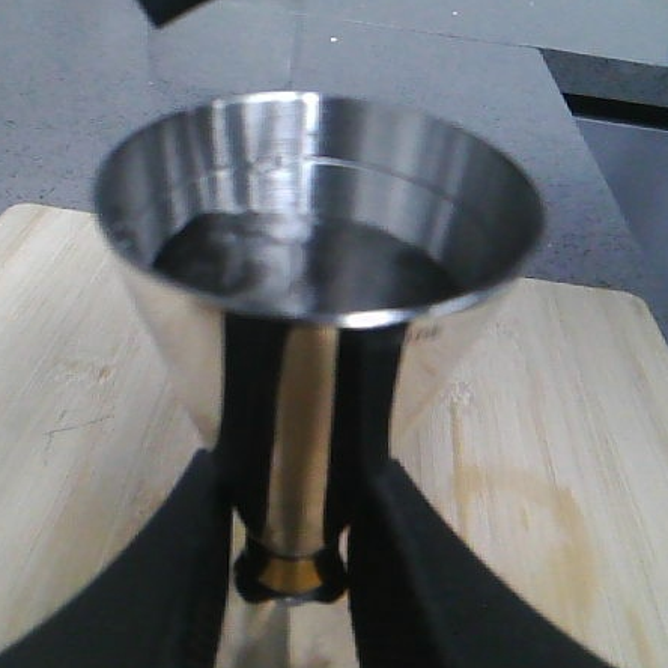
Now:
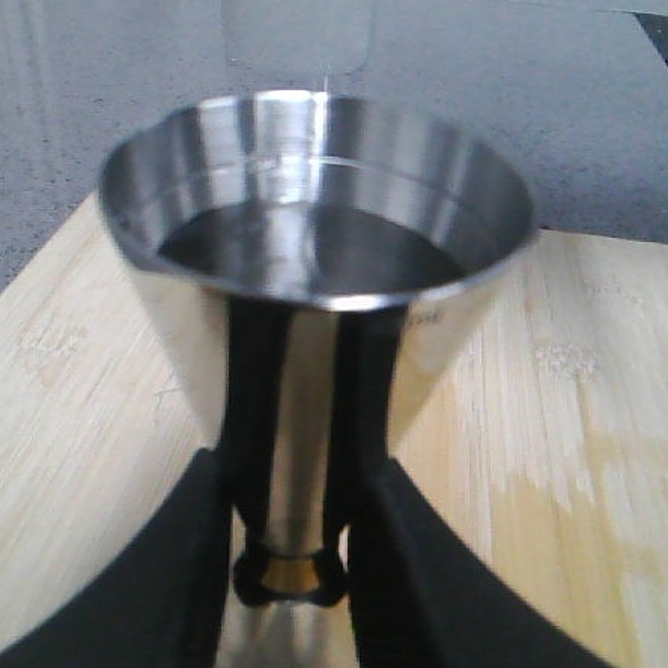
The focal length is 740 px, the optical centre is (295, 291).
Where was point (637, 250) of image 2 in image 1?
[518, 286]
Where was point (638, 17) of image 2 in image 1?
[542, 52]
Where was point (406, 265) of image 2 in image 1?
moved
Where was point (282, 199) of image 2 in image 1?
moved
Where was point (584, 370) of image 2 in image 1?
[459, 404]
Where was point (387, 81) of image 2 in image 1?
hidden
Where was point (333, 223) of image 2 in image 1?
moved
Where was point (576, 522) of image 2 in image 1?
hidden
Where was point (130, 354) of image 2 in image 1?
[23, 392]
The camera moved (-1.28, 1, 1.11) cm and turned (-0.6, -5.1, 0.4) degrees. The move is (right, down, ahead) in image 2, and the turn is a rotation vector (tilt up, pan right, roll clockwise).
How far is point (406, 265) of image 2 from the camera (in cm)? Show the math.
Match in image 1: it moved, so can't triangulate
Depth ≈ 9.9 cm
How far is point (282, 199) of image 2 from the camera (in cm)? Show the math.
Match in image 1: it moved, so can't triangulate
Depth ≈ 10.3 cm
